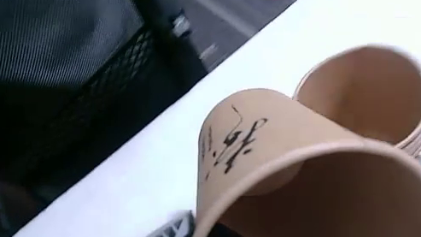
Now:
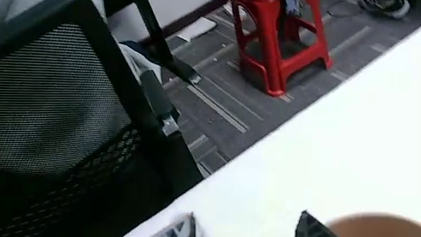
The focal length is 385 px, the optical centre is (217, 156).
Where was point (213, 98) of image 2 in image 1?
[220, 5]
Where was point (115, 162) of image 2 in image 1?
[133, 67]
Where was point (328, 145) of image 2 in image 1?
[333, 21]
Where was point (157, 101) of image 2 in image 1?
[167, 2]
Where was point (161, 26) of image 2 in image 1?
out of view
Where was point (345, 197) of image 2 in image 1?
hidden
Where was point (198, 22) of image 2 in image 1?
out of view
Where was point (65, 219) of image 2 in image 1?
[94, 123]
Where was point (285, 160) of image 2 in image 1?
[293, 40]
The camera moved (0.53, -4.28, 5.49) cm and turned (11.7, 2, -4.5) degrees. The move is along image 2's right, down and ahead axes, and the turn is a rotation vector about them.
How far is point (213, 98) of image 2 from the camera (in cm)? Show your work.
In image 1: (220, 5)
Lens distortion: small
Corrected for the turn = (220, 5) rotated by (-11.7, -2, 4.5) degrees = (215, 90)
Parallax in y = 90 - 98 = -8 px, too small to triangulate
Estimated depth ≈ 171.8 cm
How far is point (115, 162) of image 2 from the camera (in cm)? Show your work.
In image 1: (133, 67)
Lens distortion: small
Corrected for the turn = (133, 67) rotated by (-11.7, -2, 4.5) degrees = (125, 140)
Parallax in y = 140 - 162 = -22 px
Pixels from centre = 140 - 156 = -16 px
Depth = (focal length × move down - pixels from centre × move ahead) / parallax = (385 × (-4.28) - (-16) × 5.49) / (-22) = (-1647.8 - (-87.84)) / (-22) = -1559.96 / (-22) = 70.9 cm
